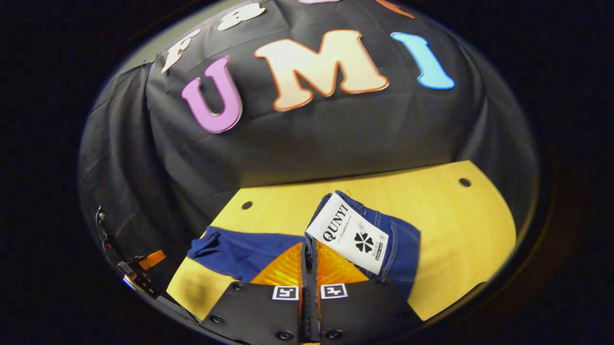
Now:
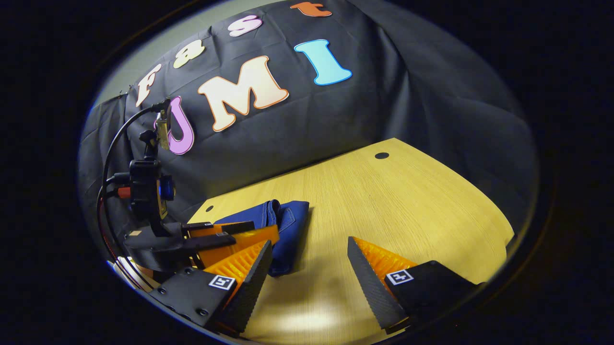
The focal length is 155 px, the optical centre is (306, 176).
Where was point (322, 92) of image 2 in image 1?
[424, 94]
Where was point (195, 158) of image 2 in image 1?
[236, 140]
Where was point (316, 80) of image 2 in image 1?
[420, 79]
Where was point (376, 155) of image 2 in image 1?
[459, 180]
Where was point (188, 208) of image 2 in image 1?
[214, 196]
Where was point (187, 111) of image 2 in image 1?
[235, 77]
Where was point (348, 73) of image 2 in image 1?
[451, 82]
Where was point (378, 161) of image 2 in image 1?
[463, 189]
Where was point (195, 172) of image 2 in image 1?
[236, 156]
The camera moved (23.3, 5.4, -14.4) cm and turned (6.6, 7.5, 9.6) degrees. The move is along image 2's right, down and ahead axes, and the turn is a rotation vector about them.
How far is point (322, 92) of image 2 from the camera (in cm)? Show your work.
Match in image 1: (424, 94)
Lens distortion: too large to triangulate
Depth by eye ≈ 54.4 cm
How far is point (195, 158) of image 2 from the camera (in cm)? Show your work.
Match in image 1: (236, 140)
Lens distortion: too large to triangulate
Depth by eye ≈ 63.6 cm
